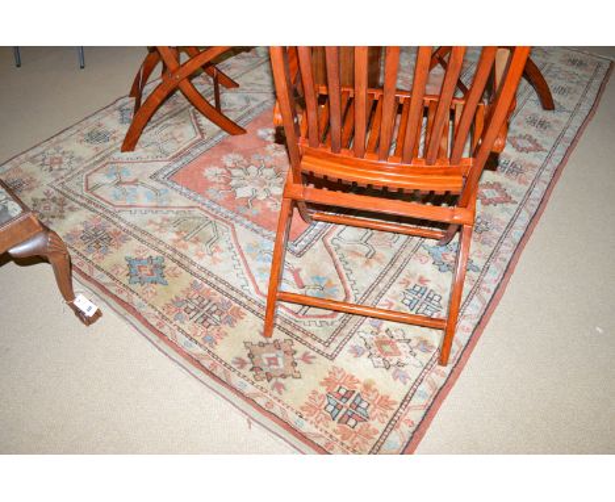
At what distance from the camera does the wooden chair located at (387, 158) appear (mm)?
1551 mm.
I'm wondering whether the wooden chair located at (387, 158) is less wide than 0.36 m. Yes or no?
No.
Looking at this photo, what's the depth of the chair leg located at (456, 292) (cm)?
173.7 cm.
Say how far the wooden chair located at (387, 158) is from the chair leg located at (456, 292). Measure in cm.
42.4 cm.
